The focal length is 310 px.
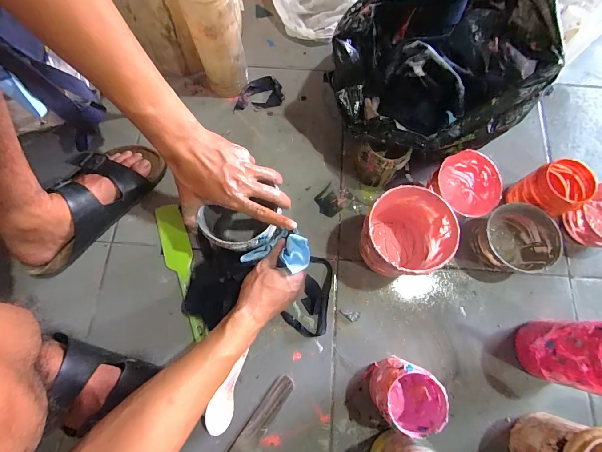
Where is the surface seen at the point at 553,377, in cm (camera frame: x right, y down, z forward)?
(35.7, 21.5, 43.3)

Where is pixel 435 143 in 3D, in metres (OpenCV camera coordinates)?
(0.193, -0.118, 0.440)

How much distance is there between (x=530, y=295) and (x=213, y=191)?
0.540 metres

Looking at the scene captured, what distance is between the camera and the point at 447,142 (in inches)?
17.02

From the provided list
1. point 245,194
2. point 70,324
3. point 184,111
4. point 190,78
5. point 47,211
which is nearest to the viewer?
point 184,111

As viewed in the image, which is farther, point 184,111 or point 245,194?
point 245,194

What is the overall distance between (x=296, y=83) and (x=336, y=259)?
0.375 metres

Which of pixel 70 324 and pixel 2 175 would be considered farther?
pixel 70 324

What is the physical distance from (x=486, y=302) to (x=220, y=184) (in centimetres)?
47.0

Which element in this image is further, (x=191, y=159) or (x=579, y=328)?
(x=579, y=328)

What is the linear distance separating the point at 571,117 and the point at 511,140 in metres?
0.164

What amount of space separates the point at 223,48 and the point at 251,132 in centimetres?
15.2

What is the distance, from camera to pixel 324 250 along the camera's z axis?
54.2cm

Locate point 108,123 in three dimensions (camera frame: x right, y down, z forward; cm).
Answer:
(-37.9, -20.2, 60.3)

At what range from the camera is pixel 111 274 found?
531mm

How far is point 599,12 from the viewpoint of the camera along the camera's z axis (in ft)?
1.913

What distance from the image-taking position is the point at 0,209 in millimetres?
398

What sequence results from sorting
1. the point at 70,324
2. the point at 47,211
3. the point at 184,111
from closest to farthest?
the point at 184,111, the point at 47,211, the point at 70,324

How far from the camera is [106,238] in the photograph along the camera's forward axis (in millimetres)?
539

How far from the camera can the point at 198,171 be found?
14.33 inches

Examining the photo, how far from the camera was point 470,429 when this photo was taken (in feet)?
1.390

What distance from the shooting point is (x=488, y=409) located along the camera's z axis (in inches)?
17.43

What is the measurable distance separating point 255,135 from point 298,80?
153 millimetres
